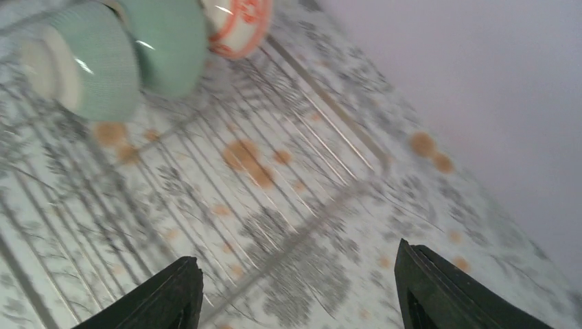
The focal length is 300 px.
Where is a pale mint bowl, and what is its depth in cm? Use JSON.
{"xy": [79, 61], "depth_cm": 23.9}
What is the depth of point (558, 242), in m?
0.377
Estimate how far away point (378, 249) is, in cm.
37.6
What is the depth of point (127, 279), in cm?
32.9
